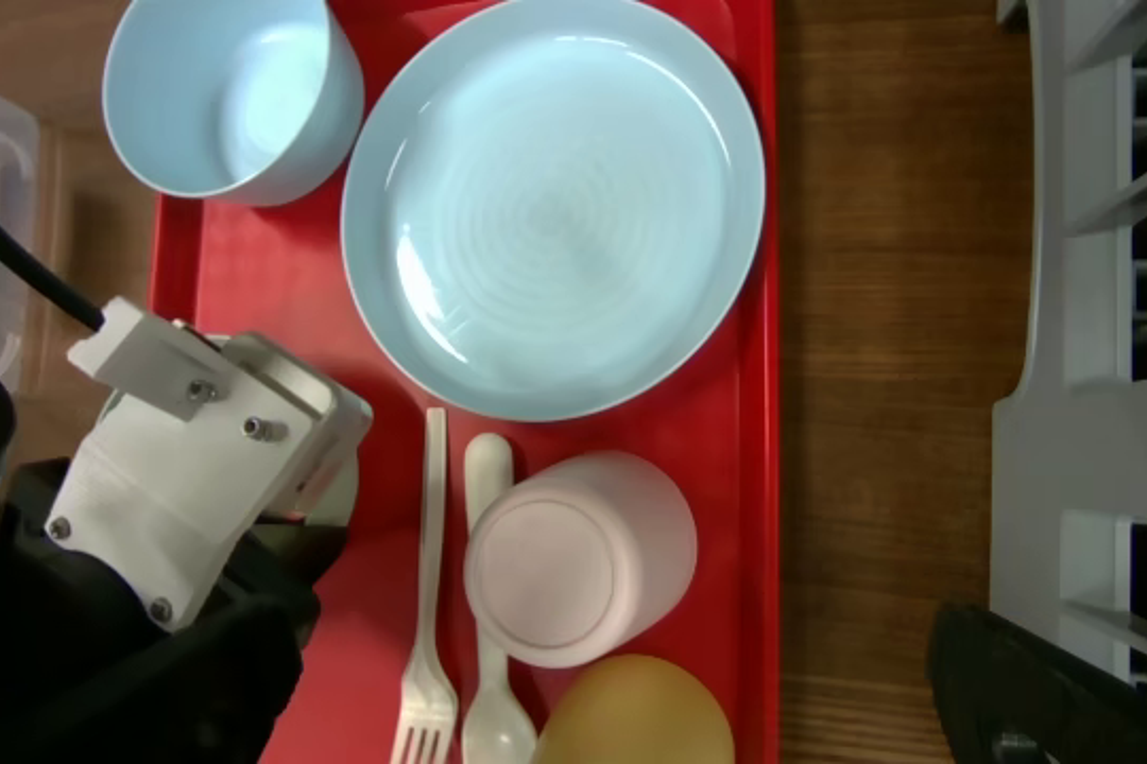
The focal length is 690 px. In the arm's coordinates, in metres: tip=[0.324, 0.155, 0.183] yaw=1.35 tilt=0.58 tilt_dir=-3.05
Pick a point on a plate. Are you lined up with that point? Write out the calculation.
Plate: pixel (555, 213)
Spot straight below the gripper: (706, 520)
Offset right in the image ≈ -0.065 m
Offset up in the image ≈ 0.133 m
Image right, in the arm's axes = (cos(yaw), sin(yaw)) = (cos(1.35), sin(1.35)) = (0.219, 0.976)
Image up, in the arm's axes = (-sin(yaw), cos(yaw)) = (-0.976, 0.219)
Move = offset right × image right + offset up × image up = -0.065 × (0.219, 0.976) + 0.133 × (-0.976, 0.219) = (-0.144, -0.034) m
Goal = tip + move = (0.324, 0.155) + (-0.144, -0.034) = (0.180, 0.121) m
Length of the move = √((-0.144)² + (-0.034)²) = 0.148 m
Lined up (within 0.02 m)? 0.148 ≥ 0.02, so no
